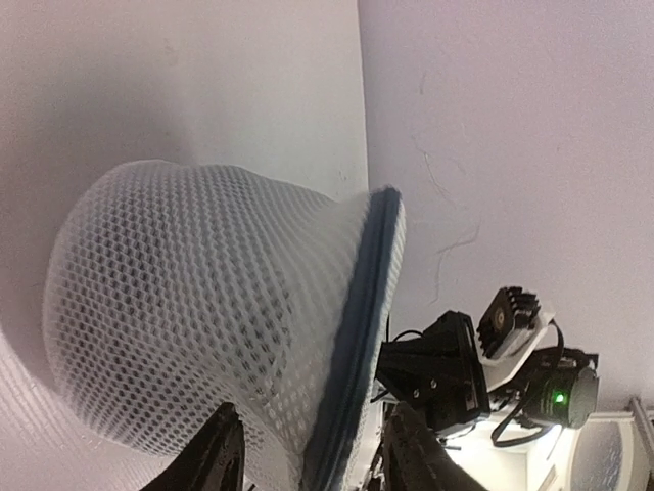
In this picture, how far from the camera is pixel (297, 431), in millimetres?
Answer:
91 millimetres.
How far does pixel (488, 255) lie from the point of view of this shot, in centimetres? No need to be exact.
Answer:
67 centimetres.
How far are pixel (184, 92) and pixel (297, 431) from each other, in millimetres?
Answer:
224 millimetres.
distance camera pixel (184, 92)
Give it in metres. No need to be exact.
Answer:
0.22 metres.
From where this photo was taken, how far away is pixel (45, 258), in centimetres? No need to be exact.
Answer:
14 centimetres.
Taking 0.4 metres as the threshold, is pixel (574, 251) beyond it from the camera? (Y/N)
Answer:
Y.
